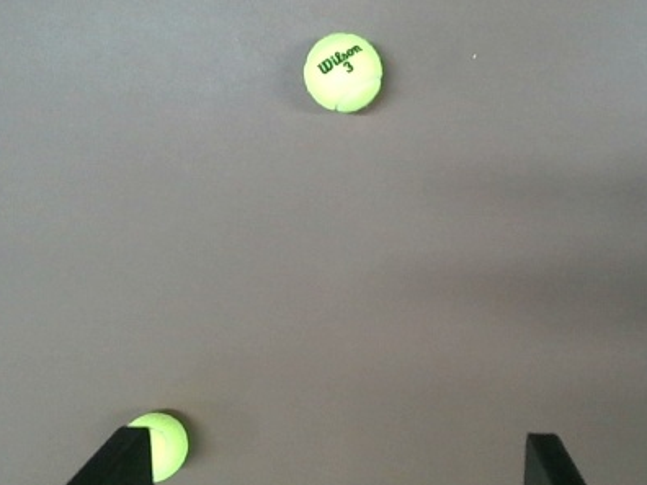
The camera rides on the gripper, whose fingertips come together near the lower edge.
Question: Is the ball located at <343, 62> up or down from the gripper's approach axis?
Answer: up

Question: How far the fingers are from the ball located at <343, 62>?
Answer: 0.425 meters

